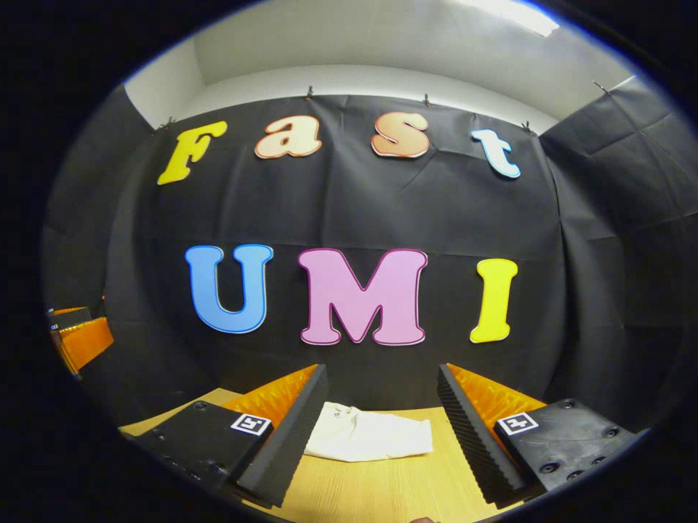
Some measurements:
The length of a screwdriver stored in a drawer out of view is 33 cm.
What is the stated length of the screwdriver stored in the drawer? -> The stated length of the screwdriver is 33 cm.
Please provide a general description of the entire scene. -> A wide-angle view shows two gripper jaws with orange inner parts above a light wooden table, on which a piece of white folded fabric rests. Behind the table, a black cloth backdrop displays large colourful letters spelling "Fast UMI". A pale ceiling with a bright light is visible above the backdrop.
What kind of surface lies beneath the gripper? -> A light wooden tabletop.
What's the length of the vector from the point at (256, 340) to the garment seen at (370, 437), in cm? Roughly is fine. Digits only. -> 45
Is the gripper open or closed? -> The gripper is open.
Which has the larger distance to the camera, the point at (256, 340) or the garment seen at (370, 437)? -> point at (256, 340)
